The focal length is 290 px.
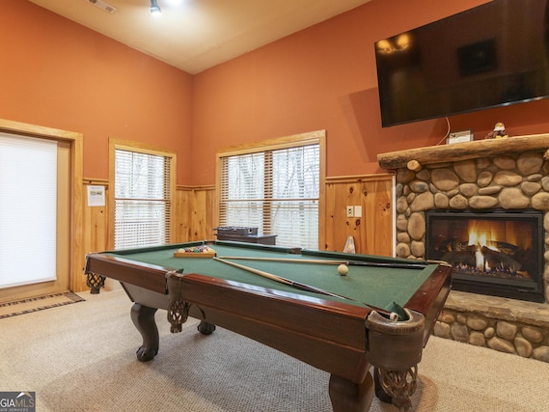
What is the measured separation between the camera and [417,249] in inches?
106

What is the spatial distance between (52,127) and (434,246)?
167 inches

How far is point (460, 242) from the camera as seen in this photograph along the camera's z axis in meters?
2.55

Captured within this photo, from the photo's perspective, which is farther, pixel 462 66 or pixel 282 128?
pixel 282 128

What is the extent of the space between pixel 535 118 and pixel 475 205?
32.1 inches

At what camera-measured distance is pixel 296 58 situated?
11.8 ft

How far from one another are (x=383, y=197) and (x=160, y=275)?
2.31 metres

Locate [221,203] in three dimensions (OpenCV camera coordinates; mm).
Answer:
(-801, -44, 4396)

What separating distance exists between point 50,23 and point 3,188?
191 cm

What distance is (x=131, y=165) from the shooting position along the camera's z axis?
4071mm

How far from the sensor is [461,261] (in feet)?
8.35

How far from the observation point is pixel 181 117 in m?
4.64

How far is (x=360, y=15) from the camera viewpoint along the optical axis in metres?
3.11

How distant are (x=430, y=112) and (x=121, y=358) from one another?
3.12m

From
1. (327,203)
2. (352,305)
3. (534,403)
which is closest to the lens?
(352,305)

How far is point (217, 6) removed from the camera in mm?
3136

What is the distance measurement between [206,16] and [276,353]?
3542 mm

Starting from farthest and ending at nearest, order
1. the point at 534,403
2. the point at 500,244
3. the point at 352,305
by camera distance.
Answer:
the point at 500,244, the point at 534,403, the point at 352,305

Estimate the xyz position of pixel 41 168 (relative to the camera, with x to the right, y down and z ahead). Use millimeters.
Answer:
(-2650, -427, 3356)

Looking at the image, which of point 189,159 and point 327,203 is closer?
point 327,203

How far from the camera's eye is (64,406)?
5.06 ft

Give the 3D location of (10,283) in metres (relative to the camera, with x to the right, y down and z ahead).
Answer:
(-2.83, 0.83, 3.18)
